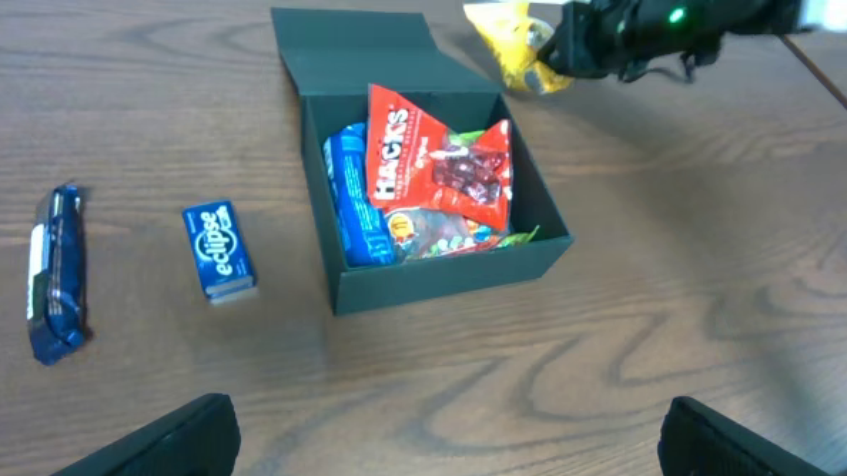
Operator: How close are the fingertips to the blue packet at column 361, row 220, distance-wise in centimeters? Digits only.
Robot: 31.4
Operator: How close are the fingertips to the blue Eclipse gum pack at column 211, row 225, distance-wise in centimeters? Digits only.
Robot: 34.9
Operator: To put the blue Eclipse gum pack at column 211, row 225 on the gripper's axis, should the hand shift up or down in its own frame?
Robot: down
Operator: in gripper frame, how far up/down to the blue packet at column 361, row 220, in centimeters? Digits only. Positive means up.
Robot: -7.3
